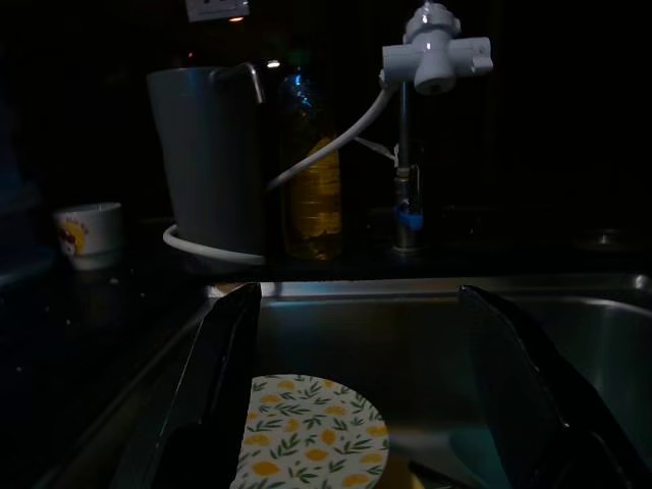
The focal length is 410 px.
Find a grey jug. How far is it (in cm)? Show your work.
Location: (202, 106)
Edges: (203, 67), (218, 250)
Size in the image = √((218 - 203)² + (250 - 67)²) = 184 px
Actual size ≈ 20.8 cm
Distance from the camera = focal length × actual size / size in the image = 410 × 20.8 / 184 = 46.3 cm
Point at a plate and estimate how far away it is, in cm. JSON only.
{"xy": [316, 433], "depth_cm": 36.5}
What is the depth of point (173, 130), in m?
0.468
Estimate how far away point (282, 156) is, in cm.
54.3
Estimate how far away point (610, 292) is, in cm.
46.3
